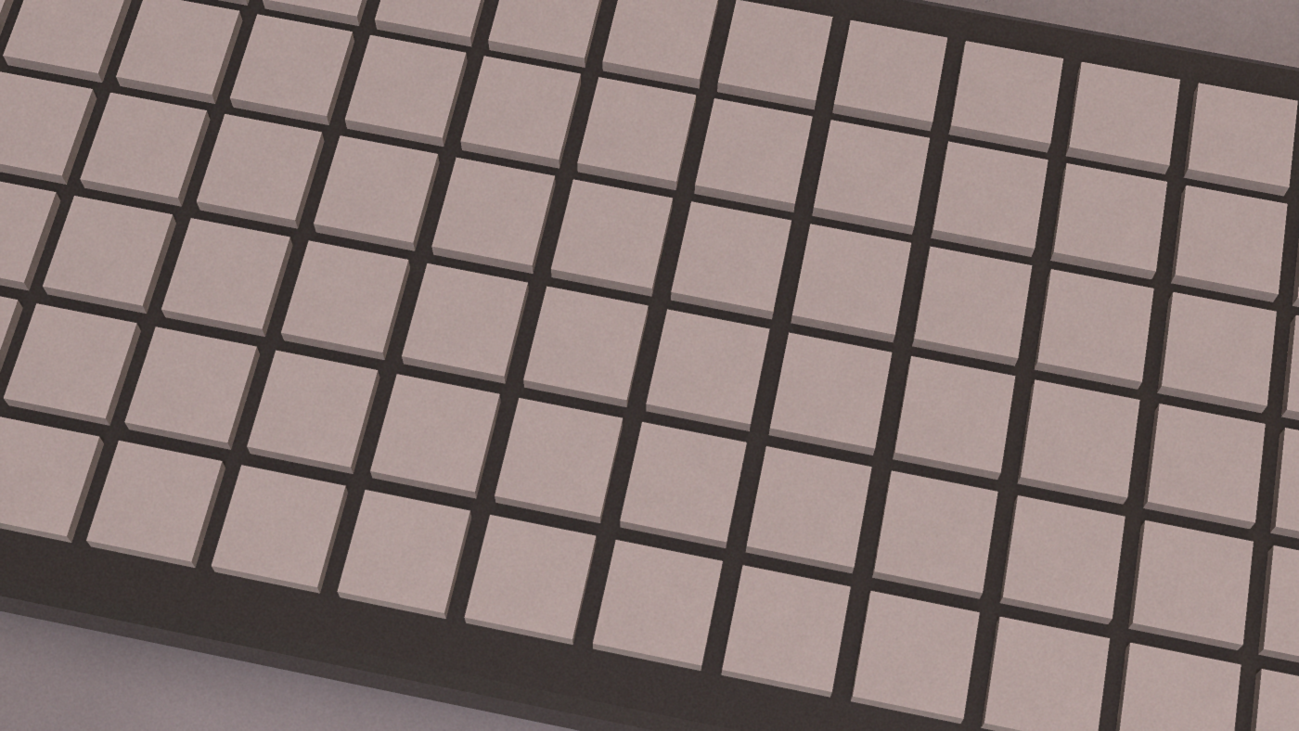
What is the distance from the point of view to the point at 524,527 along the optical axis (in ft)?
1.029

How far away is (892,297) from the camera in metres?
0.329

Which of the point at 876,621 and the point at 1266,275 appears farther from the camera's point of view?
the point at 1266,275

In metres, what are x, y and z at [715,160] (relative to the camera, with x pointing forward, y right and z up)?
(0.338, 0.011, 0.032)

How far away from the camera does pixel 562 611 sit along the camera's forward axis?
309 mm

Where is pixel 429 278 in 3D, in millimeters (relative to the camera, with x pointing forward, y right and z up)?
(329, -34, 13)

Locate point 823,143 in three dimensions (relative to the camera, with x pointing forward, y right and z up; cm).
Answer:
(34.2, 2.8, 3.6)

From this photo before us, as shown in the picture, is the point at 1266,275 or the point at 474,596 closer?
the point at 474,596

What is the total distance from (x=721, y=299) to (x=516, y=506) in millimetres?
45

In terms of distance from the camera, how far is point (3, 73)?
34.3cm

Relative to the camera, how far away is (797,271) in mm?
334

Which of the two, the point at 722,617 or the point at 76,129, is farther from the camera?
the point at 76,129

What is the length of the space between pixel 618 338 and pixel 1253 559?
0.329 ft

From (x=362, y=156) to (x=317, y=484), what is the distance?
0.181ft

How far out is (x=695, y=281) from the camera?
12.97 inches

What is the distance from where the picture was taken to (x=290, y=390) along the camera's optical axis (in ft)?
1.056

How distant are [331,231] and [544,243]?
0.033 m

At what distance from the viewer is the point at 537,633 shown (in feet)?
1.011

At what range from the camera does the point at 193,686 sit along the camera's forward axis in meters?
0.321

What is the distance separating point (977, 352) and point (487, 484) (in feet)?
0.254

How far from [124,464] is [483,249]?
6.3 cm
